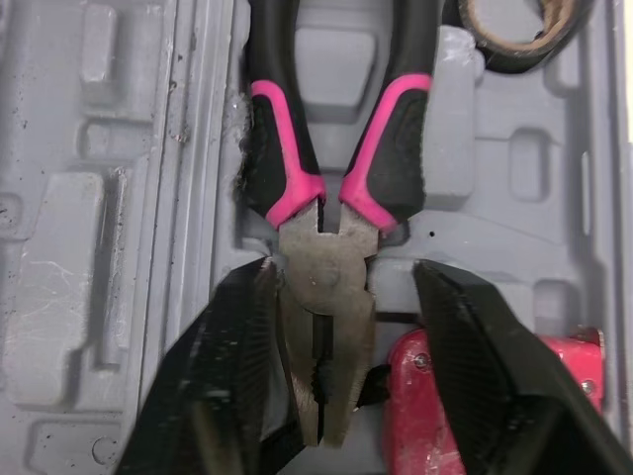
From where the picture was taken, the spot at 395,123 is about 10cm away.
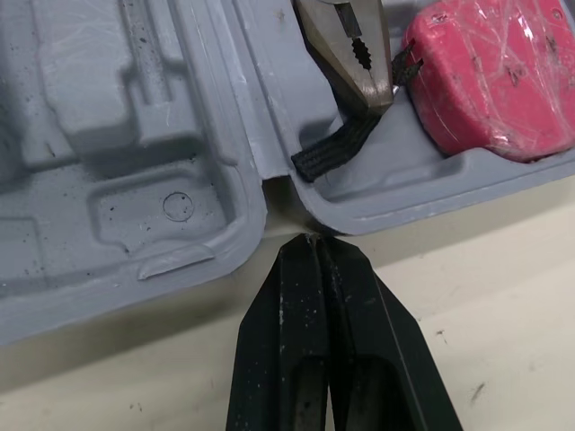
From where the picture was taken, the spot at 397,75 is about 10cm away.
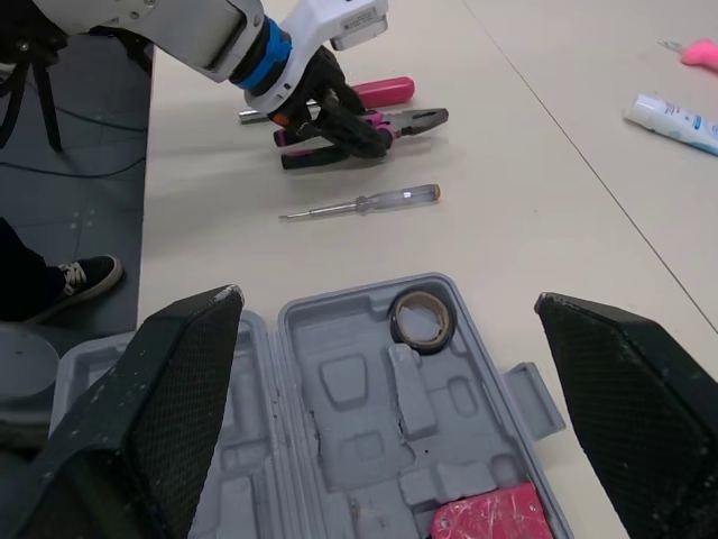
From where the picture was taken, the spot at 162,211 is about 35cm away.
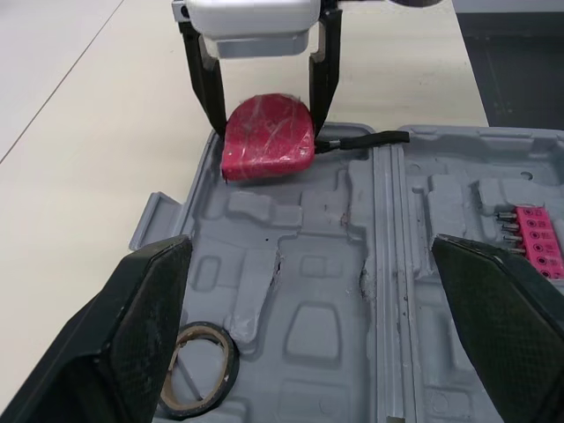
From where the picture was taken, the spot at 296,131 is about 22cm away.
